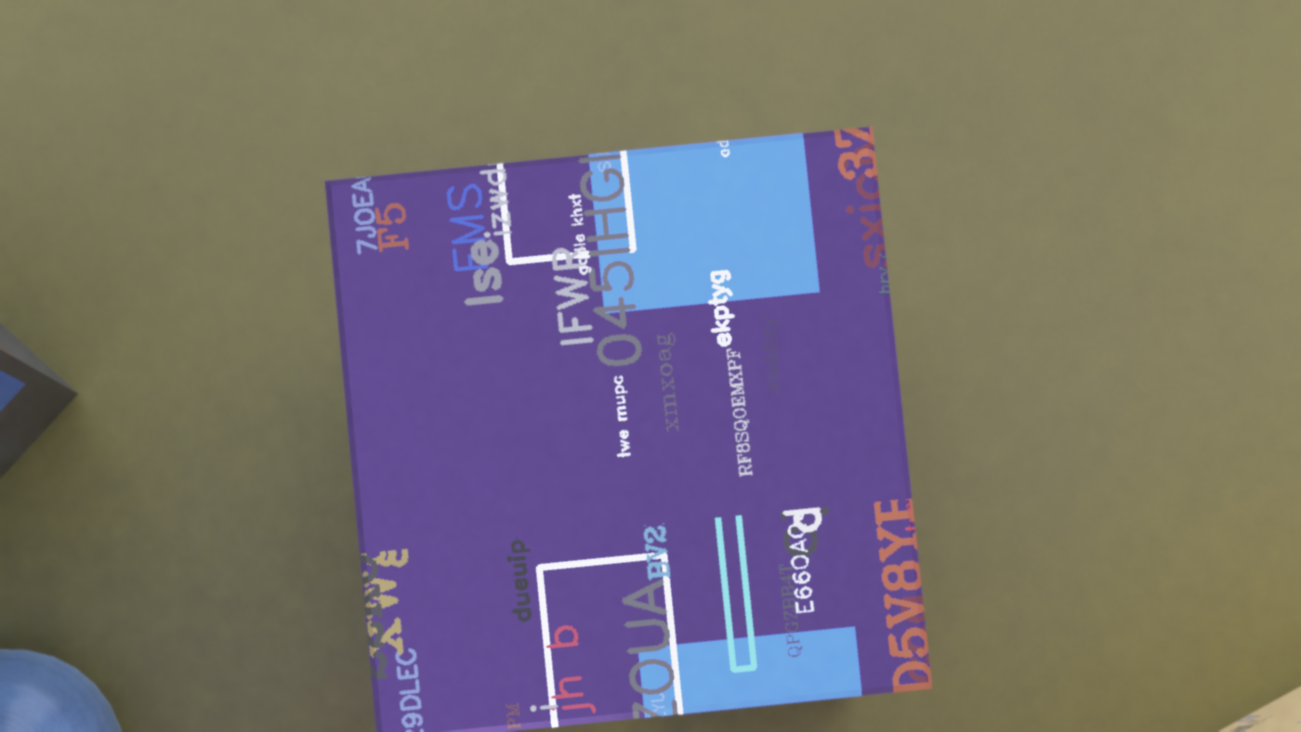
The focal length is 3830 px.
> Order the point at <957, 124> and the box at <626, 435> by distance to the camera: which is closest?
box at <626, 435>
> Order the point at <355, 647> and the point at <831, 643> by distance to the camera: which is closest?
point at <831, 643>
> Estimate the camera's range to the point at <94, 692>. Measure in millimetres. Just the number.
633
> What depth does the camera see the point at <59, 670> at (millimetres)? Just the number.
630
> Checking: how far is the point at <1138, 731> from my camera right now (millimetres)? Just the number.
655
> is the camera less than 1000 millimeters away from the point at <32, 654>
yep
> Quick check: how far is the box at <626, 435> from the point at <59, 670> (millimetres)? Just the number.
184
